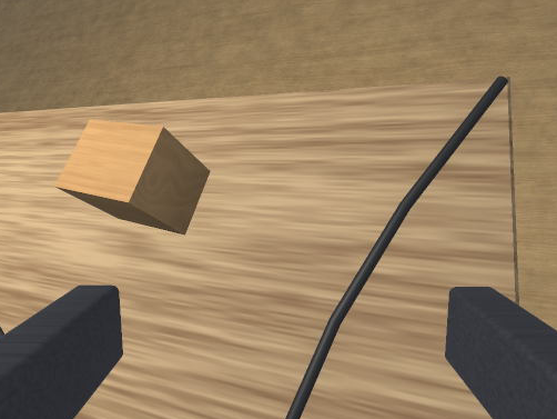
Input: depth of the block at pixel <135, 175>
I need it in cm. No need to be exact.
Output: 22 cm
Input: Check: the spot at <283, 288> nearer than 10 cm to camera? Reply YES or NO.
Output: NO
Input: Distance of the spot at <62, 6> from the lens? I need it in cm. No need to be exact.
Output: 196 cm
Input: Guess how far the spot at <489, 56> is from the lens. I need it in cm. No need to be exact.
Output: 102 cm
